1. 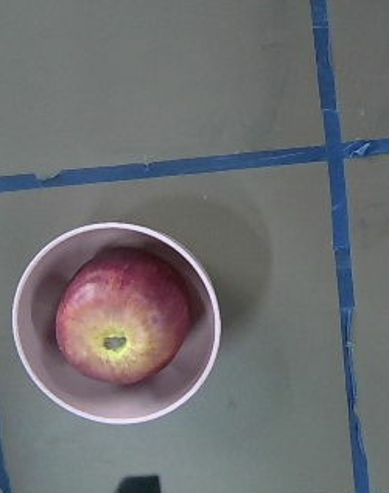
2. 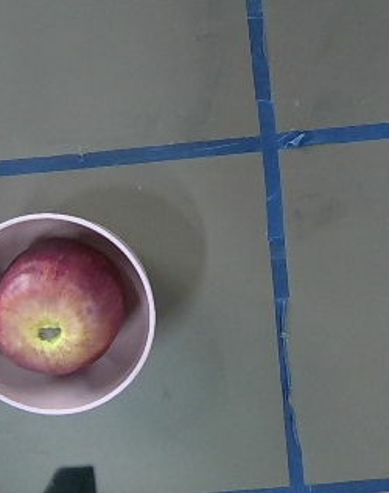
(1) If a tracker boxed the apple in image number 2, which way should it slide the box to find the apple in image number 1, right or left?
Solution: right
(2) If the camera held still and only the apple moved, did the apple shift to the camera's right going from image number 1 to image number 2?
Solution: no
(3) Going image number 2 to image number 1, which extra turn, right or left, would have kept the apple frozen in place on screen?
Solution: right
